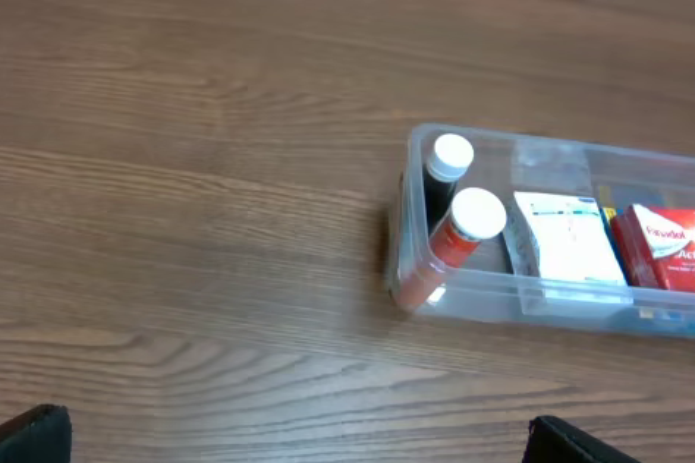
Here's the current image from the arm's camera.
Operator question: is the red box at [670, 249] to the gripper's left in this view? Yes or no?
no
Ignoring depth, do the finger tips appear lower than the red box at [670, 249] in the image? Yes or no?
yes
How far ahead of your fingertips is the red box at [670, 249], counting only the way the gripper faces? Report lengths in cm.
28.1 centimeters
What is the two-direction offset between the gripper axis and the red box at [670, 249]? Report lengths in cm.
right: 30.6 centimeters / down: 8.7 centimeters
